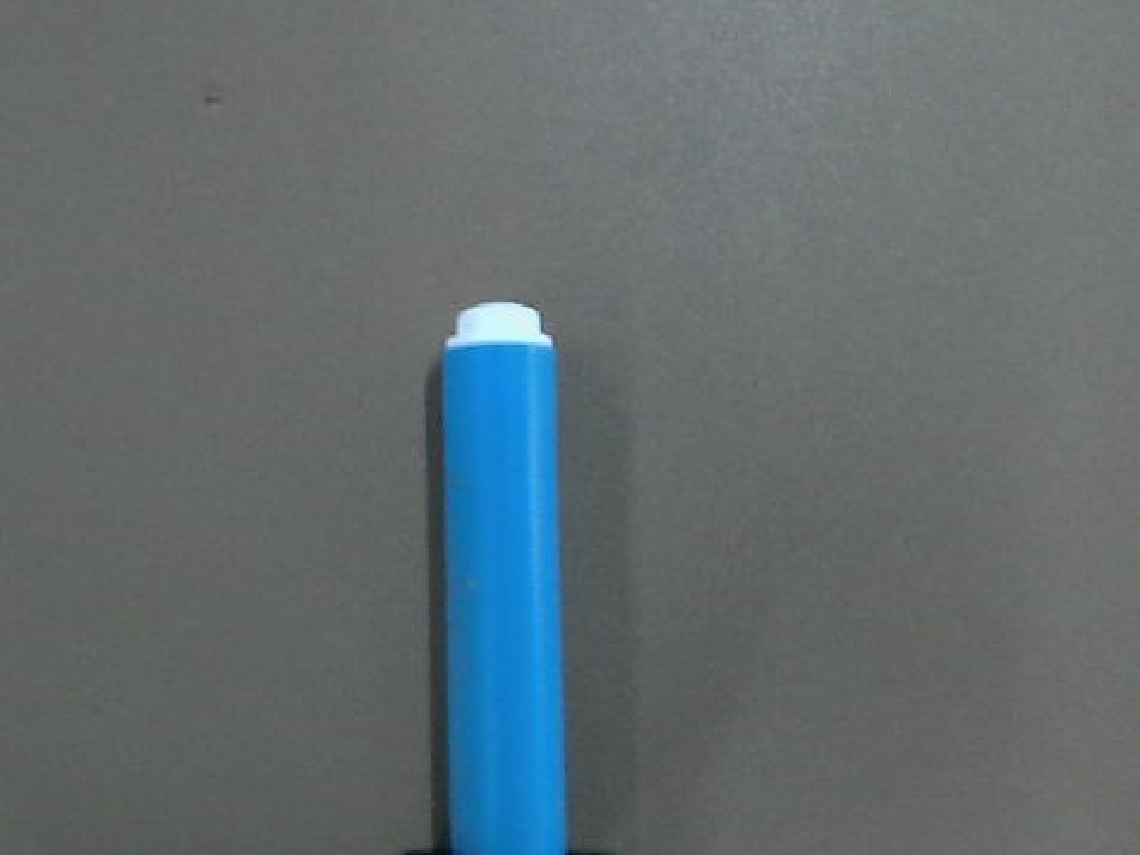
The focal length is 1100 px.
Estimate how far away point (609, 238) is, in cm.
16.7
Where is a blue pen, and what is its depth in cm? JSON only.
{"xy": [499, 360], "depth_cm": 14.7}
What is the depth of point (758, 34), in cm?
17.1
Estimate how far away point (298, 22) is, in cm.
17.2
